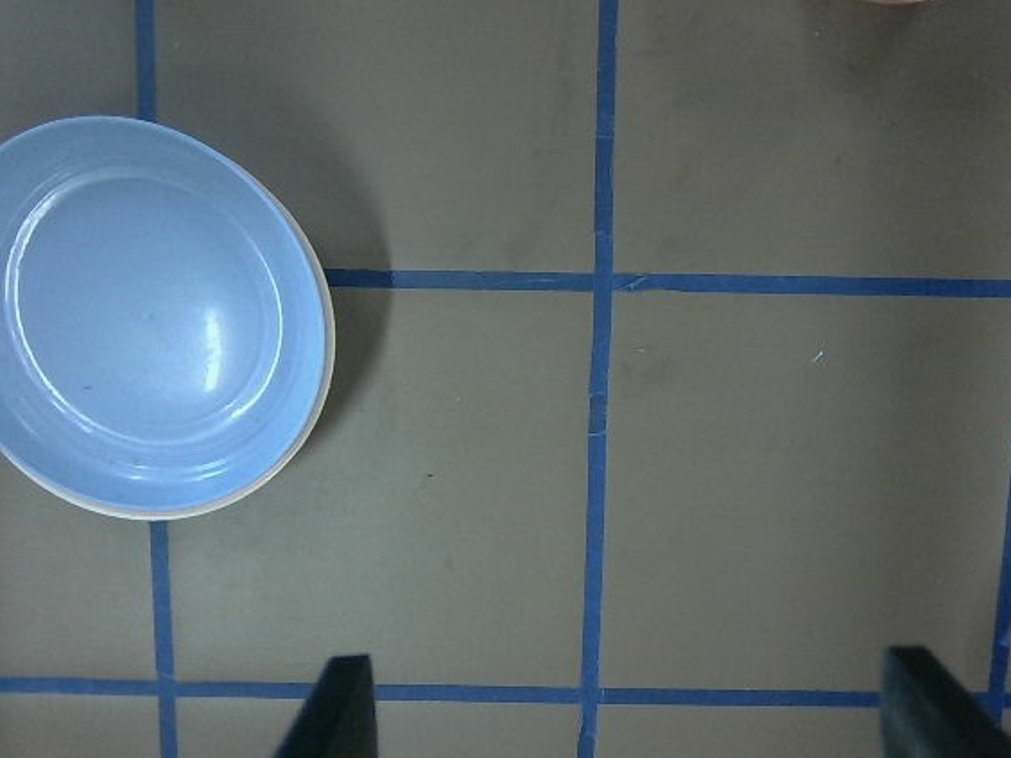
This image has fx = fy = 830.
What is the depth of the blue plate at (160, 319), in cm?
43.6
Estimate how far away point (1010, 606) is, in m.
0.479
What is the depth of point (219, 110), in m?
0.447
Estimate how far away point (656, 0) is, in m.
0.438
